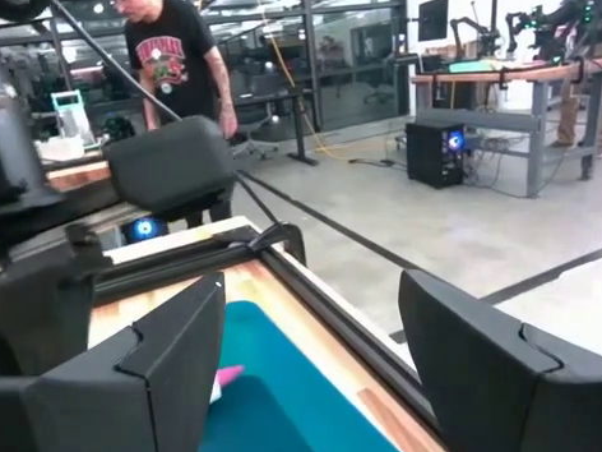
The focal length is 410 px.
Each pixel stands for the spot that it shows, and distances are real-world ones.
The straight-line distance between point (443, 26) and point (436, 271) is 102.9 in.
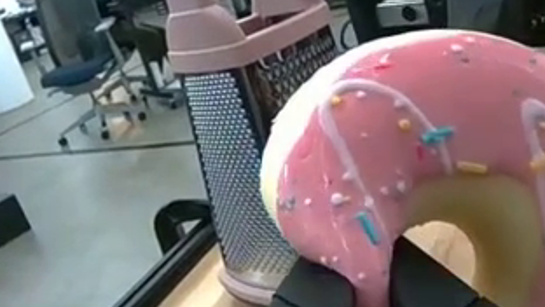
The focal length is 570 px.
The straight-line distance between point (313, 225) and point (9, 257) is 124.8 in.
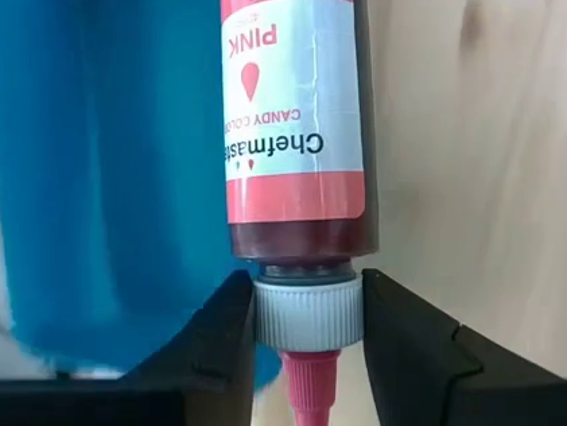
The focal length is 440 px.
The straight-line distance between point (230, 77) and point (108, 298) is 10.4 in.
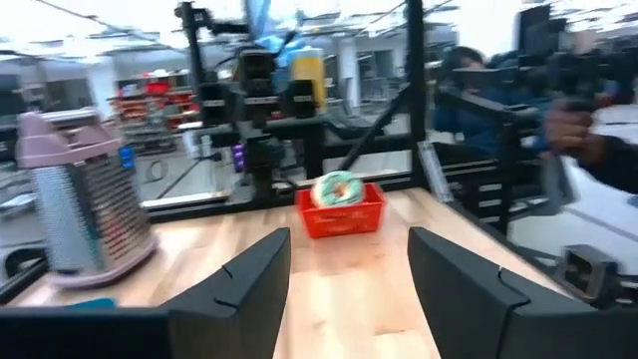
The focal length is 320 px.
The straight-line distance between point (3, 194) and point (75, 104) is 62.3 in.
